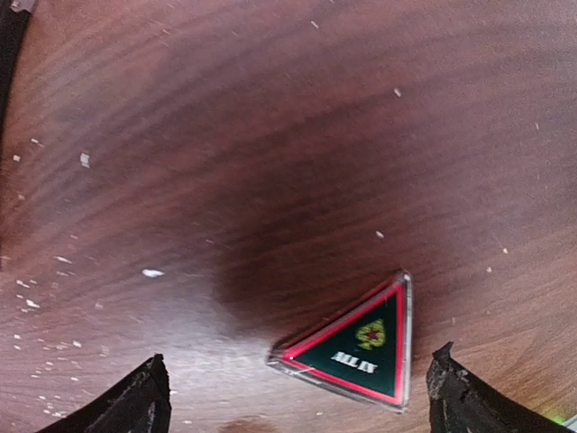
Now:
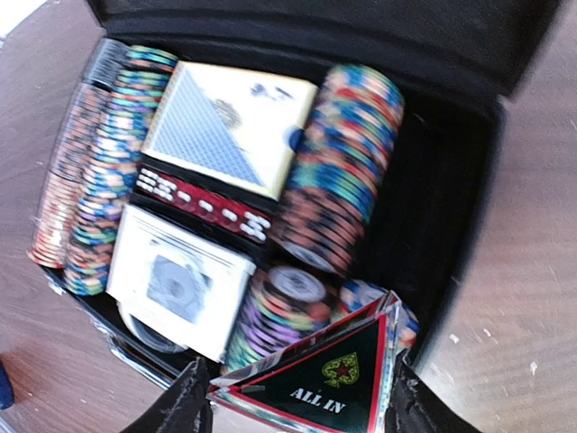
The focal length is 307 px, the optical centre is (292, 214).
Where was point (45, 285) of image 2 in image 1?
out of view
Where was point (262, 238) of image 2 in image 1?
out of view
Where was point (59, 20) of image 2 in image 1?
out of view
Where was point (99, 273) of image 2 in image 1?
out of view
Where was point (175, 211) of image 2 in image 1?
out of view
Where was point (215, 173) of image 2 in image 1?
out of view
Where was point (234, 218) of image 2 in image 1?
out of view
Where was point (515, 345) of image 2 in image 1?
[57, 141]
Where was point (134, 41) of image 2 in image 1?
out of view
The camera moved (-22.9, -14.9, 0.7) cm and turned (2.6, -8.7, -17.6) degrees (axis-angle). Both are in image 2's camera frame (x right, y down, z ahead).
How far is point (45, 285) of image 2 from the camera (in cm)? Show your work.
Match in image 1: out of view, so can't triangulate
Depth by eye ≈ 23.4 cm
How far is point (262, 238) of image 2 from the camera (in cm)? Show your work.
Match in image 1: out of view, so can't triangulate
Depth by eye ≈ 16.0 cm
